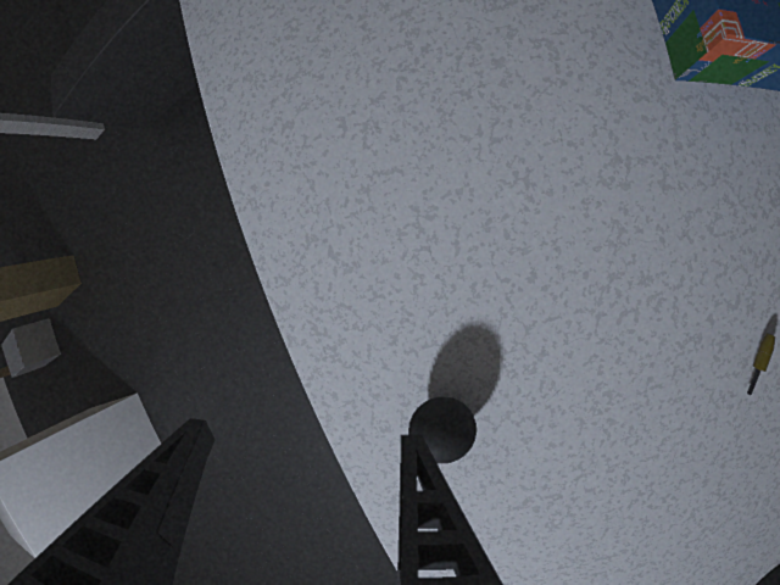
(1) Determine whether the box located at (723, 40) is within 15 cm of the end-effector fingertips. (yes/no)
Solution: No.
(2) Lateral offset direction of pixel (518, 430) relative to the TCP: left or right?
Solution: right
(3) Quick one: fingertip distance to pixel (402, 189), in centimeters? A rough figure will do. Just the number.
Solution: 16
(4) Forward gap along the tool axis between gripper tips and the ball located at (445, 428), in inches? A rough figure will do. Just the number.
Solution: 3
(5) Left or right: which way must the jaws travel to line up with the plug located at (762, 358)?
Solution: right
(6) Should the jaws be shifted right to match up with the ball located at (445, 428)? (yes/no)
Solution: Yes.
